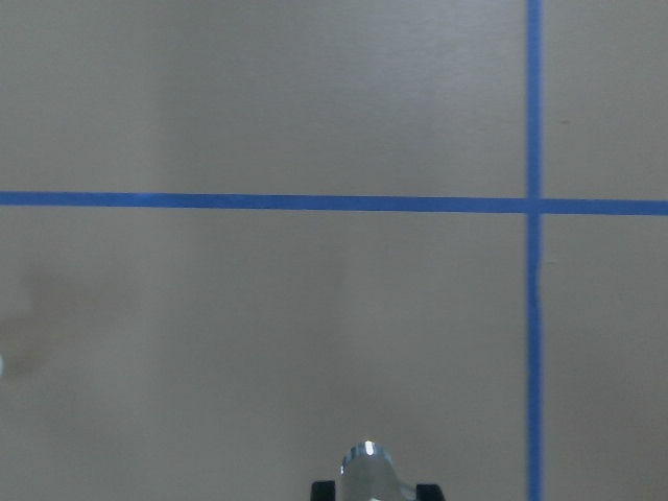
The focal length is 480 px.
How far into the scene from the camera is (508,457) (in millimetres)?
324

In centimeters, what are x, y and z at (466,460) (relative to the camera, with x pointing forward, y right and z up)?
(32.6, 8.9, -14.4)

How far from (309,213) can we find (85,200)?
0.161 m

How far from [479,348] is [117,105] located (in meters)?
0.304

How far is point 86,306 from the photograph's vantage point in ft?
1.121

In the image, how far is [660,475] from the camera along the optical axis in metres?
0.318

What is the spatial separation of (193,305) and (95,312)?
71 millimetres

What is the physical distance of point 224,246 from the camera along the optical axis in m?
0.336

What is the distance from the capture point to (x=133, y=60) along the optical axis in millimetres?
341

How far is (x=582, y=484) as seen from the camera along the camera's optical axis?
0.321 meters

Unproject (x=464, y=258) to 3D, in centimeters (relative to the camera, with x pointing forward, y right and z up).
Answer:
(32.7, 8.9, -0.7)

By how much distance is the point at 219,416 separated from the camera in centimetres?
33.6

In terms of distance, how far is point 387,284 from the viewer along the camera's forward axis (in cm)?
33.0

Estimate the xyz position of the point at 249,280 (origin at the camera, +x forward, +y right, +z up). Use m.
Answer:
(0.335, -0.059, -0.022)

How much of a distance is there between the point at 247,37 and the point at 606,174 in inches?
10.33

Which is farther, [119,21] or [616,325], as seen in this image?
[119,21]

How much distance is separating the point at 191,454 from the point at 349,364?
0.419ft

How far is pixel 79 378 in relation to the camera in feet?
1.121

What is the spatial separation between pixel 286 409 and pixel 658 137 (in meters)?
0.311
